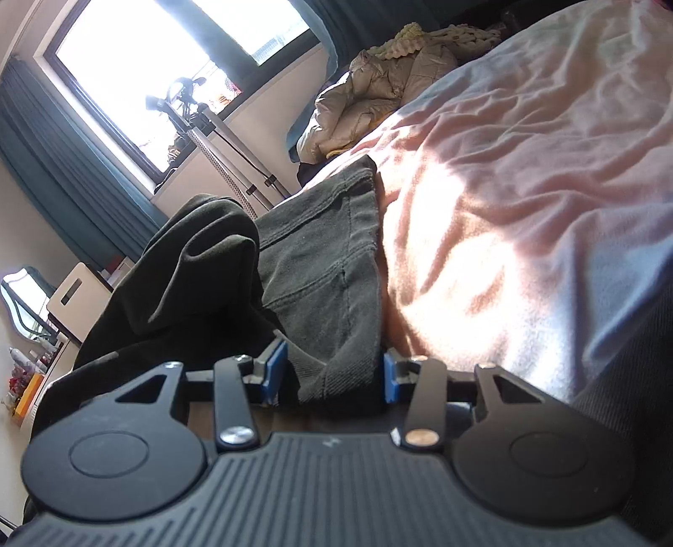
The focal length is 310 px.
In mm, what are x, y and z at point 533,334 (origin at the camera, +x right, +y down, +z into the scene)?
(72, 22, 93)

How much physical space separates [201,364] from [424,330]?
16.1cm

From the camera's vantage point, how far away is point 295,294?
0.225 metres

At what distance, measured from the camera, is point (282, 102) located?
1.332 metres

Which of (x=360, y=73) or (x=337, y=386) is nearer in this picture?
(x=337, y=386)

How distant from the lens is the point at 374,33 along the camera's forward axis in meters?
1.078

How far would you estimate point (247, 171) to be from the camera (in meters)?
1.330

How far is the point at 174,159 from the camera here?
1.528 metres

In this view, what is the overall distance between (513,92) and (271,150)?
137.0 cm

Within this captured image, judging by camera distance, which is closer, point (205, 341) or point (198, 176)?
point (205, 341)

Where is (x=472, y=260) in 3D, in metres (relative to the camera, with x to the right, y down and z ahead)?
(0.071, -0.005, 0.144)

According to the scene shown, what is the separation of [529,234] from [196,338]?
8.69 inches

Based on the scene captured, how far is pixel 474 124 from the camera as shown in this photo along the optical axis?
0.779ft

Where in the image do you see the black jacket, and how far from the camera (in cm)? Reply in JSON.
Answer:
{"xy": [189, 269], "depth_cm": 19.2}

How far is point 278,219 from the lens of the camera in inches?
12.77

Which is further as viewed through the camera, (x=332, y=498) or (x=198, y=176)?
(x=198, y=176)

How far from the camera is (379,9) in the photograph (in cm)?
100.9

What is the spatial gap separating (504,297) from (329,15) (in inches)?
55.34
